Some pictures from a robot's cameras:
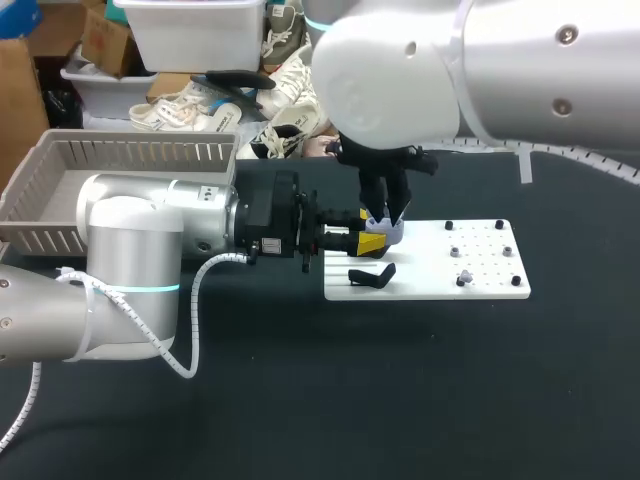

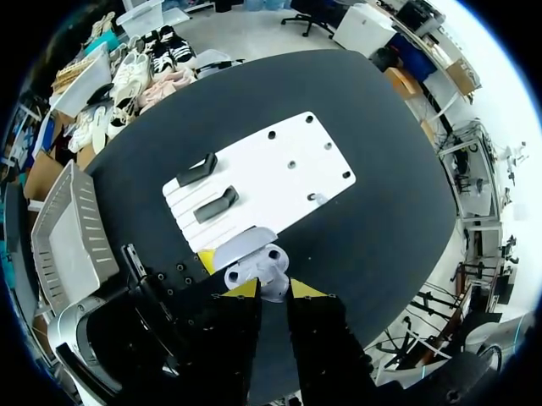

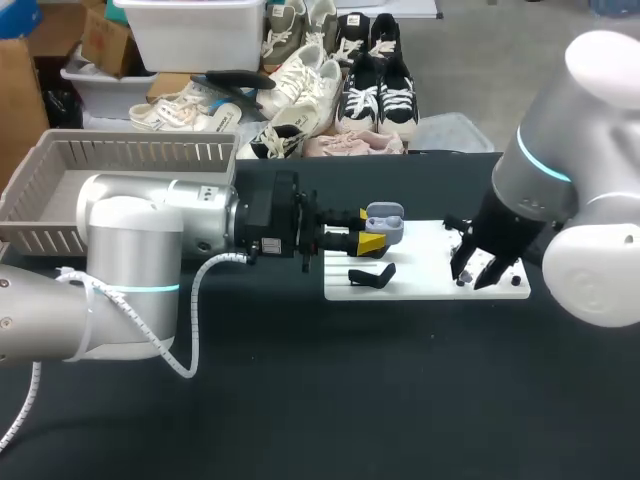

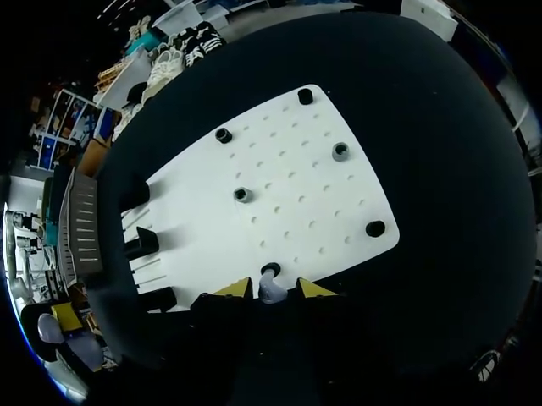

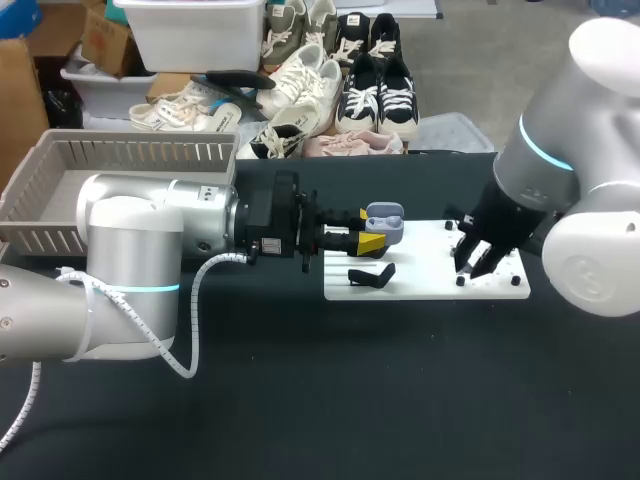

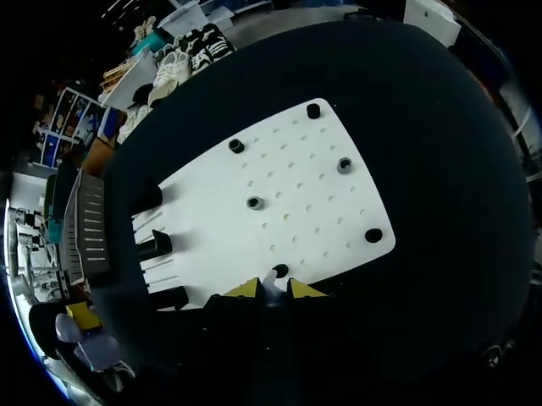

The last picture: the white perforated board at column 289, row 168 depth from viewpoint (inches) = 5.9
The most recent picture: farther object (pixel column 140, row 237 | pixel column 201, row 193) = pixel column 140, row 237
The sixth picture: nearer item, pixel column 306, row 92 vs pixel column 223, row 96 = pixel column 306, row 92
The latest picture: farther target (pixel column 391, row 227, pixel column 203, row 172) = pixel column 203, row 172
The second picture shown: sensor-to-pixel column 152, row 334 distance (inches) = 3.8
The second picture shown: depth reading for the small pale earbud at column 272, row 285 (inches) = 4.2
